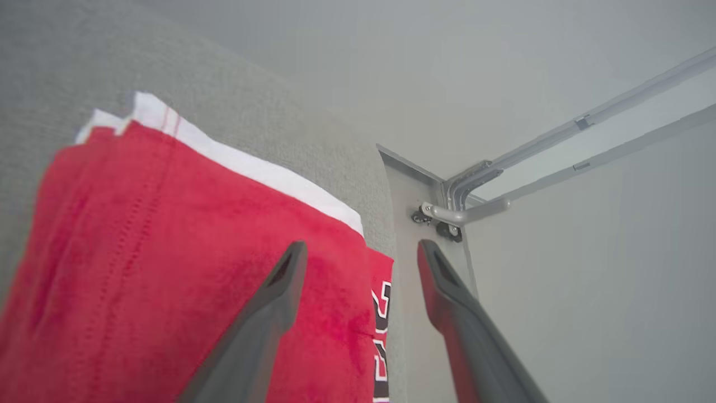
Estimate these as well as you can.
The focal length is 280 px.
3D distance between the surface at <220, 98> and the surface at <59, 130>: 8.9 centimeters
the surface at <59, 130> camera distance: 12.9 centimeters
greater camera distance (the surface at <465, 359>, the surface at <132, 45>): The surface at <132, 45>
viewer distance to the surface at <220, 98>: 19.0 centimeters
the surface at <475, 338> distance from lens: 6.6 centimeters
camera depth of the surface at <57, 88>: 13.3 centimeters
the surface at <105, 102> depth estimate: 14.6 centimeters
spatial distance the surface at <105, 102> to the surface at <475, 338>: 20.6 centimeters
